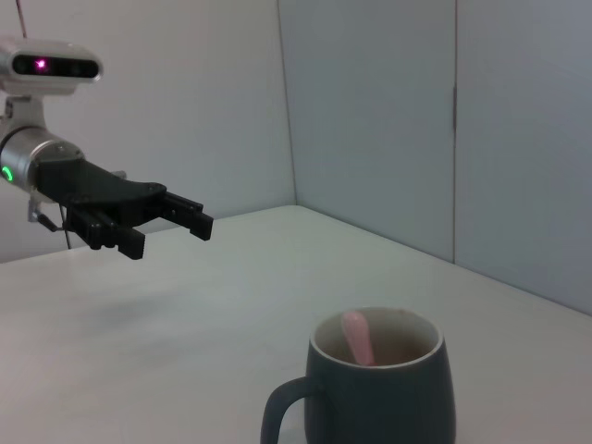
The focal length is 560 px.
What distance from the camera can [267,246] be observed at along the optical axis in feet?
2.518

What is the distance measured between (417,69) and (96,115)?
456 mm

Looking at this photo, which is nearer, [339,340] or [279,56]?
[339,340]

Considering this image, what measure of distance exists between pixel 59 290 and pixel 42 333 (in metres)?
0.113

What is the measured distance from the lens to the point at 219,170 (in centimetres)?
91.1

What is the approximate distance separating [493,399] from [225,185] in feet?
1.994

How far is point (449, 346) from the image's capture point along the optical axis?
0.482 m

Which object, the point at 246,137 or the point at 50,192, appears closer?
the point at 50,192

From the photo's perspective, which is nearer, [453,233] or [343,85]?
[453,233]

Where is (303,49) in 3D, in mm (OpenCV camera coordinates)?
(2, -264, 853)

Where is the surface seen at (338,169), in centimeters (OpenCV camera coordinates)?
(5.4, -8.0, 83.7)

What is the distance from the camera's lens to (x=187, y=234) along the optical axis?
844 millimetres

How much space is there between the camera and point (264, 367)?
0.464 meters

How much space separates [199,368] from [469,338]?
0.767 feet

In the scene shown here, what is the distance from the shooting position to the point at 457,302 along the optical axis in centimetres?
56.3

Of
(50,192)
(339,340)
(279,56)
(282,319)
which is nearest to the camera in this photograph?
(339,340)

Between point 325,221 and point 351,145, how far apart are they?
13.3 cm

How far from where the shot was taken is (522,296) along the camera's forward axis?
0.564 m

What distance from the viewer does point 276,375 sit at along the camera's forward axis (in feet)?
1.489

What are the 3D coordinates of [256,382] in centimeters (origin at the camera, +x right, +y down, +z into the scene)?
(-3.6, 12.6, 44.5)

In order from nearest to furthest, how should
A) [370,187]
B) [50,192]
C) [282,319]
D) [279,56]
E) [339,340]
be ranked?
[339,340] < [50,192] < [282,319] < [370,187] < [279,56]

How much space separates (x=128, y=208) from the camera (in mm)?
442

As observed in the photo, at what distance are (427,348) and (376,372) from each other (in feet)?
0.186
